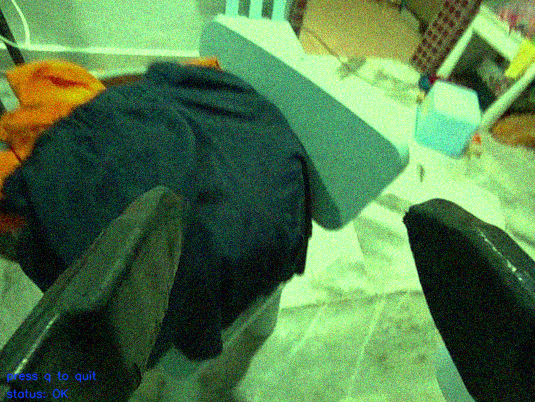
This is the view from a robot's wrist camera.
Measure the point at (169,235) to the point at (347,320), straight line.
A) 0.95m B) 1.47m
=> A
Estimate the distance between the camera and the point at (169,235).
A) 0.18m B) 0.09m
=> B
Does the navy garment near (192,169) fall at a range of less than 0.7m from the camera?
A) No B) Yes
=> B
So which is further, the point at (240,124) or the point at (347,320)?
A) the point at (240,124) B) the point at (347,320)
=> B
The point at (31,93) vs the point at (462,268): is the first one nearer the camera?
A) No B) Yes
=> A
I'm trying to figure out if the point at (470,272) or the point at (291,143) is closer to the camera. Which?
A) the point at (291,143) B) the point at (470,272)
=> B
